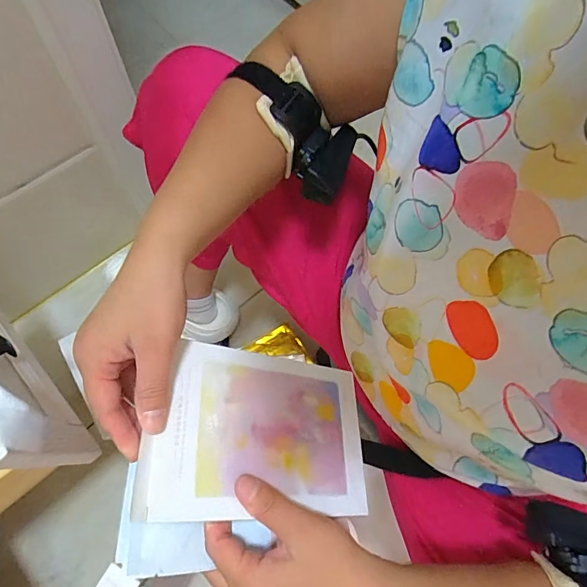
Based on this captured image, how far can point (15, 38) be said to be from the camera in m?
0.46

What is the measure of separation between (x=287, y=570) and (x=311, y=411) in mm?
110

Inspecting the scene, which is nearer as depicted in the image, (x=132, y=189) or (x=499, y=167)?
(x=499, y=167)

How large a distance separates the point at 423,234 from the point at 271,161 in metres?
0.14

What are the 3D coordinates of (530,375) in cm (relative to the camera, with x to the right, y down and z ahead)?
(13.0, 4.5, 22.5)

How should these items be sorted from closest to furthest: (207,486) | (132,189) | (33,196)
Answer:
(207,486) < (33,196) < (132,189)

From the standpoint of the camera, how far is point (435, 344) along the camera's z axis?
272 mm

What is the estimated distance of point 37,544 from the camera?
0.65 meters

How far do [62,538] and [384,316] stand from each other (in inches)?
26.33

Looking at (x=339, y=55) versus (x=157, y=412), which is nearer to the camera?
(x=157, y=412)

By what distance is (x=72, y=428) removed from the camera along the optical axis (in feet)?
1.57

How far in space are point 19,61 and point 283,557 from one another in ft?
1.91

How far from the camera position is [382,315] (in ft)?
0.97

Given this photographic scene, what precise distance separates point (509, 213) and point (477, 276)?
4.2 centimetres

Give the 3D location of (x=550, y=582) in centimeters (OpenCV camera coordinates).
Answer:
(17.3, 19.4, 27.6)

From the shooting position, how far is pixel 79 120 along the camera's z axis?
1.887 ft

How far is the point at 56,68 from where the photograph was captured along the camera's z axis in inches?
19.85

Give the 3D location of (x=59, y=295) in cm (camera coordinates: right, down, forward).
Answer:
(-45.6, 0.4, 80.0)

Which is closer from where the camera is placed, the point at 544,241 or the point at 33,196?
the point at 544,241

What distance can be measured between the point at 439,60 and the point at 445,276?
125 mm

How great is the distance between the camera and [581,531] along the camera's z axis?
0.963ft

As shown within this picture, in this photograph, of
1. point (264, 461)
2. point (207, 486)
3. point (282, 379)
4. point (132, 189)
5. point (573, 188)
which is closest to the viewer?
point (573, 188)

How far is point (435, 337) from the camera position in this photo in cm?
27.2
